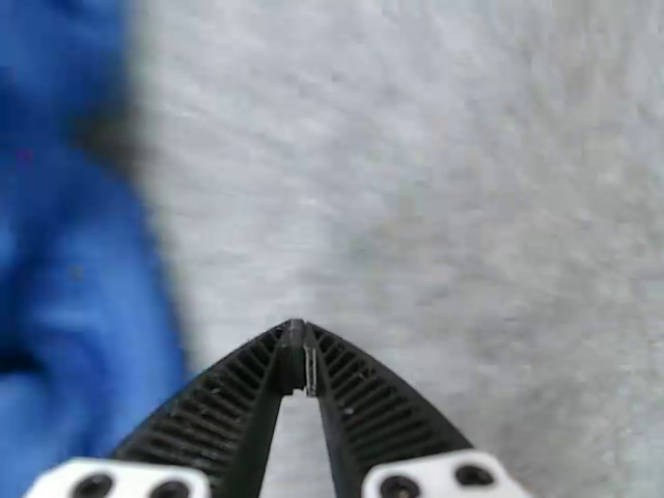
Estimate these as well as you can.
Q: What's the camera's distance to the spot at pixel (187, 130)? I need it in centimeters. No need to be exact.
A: Around 13 centimeters.
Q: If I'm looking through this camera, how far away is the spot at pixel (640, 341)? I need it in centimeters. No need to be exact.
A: Around 14 centimeters.
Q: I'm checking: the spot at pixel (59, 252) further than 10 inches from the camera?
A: No.
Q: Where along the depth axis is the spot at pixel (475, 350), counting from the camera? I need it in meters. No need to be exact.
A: Around 0.14 meters.
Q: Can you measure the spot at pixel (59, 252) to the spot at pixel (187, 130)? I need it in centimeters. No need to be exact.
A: Around 5 centimeters.
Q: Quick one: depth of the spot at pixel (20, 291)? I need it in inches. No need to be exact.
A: Around 5 inches.
